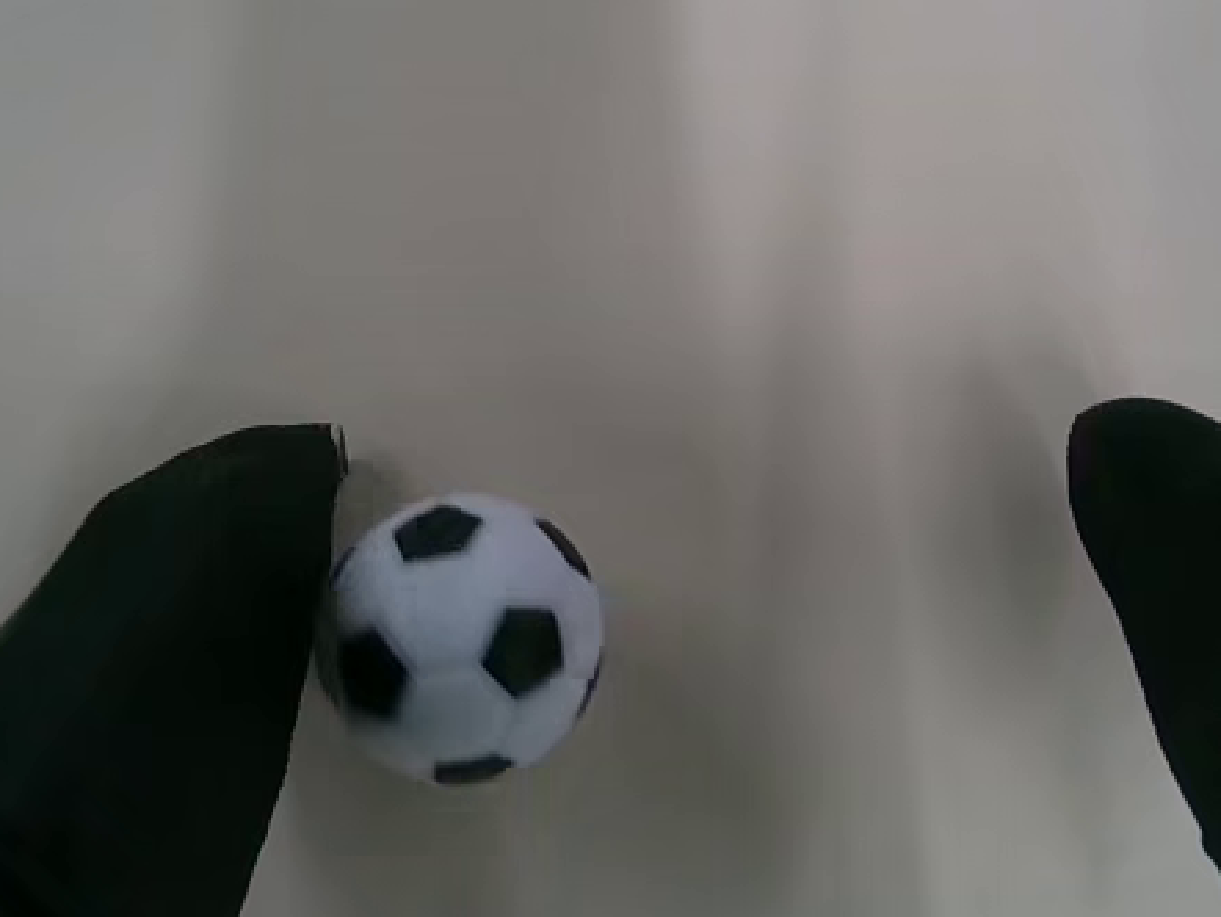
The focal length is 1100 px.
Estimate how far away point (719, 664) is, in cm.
10.5
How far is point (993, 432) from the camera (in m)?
0.113
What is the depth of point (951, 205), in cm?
12.1
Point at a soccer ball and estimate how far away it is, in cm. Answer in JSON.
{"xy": [465, 639], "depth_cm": 8.4}
